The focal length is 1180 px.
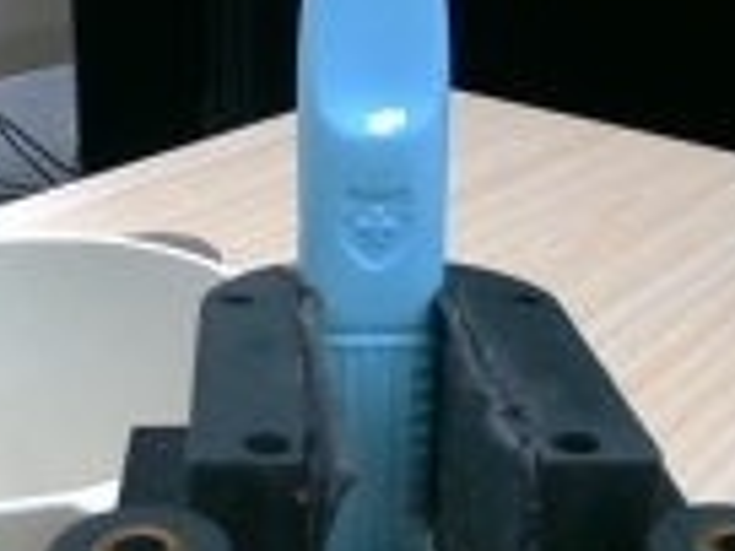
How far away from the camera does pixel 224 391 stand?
0.275ft

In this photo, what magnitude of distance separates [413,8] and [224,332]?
30 mm

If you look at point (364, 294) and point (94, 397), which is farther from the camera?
point (94, 397)

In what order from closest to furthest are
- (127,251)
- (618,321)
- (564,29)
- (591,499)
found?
(591,499)
(127,251)
(618,321)
(564,29)

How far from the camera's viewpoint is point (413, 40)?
0.316ft

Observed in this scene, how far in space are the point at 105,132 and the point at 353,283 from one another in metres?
1.431

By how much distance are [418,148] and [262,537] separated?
0.037 m

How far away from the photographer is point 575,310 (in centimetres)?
38.4

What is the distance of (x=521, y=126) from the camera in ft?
1.816

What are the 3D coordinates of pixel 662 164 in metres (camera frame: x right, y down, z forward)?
(0.124, -0.047, 0.512)

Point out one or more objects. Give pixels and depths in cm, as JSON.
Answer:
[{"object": "blue-and-white toothbrush", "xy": [375, 121], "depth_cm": 9.7}]

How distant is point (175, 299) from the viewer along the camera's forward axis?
0.179 m

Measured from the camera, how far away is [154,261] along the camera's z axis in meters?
0.179

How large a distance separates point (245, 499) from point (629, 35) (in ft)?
3.088

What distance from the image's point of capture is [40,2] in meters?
1.734

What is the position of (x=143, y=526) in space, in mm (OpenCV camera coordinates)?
(-14, 15, 71)

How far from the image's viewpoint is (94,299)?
0.601 ft

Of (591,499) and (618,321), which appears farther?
(618,321)
